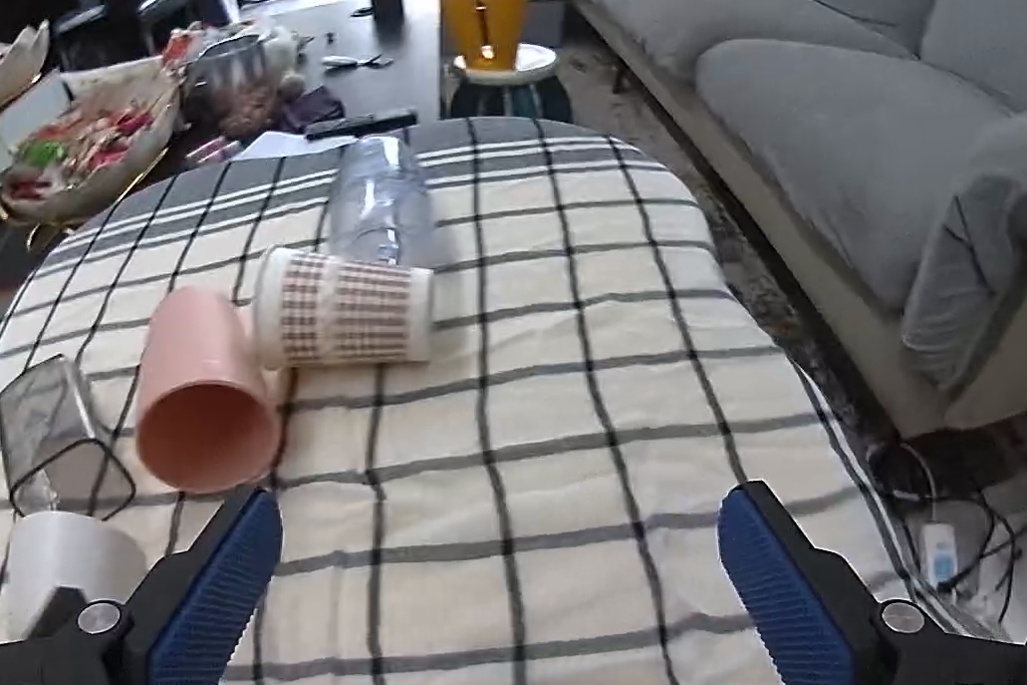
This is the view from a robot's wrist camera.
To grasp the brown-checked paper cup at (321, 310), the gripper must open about 5.6 centimetres.
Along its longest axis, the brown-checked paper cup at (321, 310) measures 9.4 centimetres.
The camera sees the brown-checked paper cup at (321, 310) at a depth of 30.8 centimetres.
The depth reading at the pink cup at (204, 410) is 29.3 centimetres.
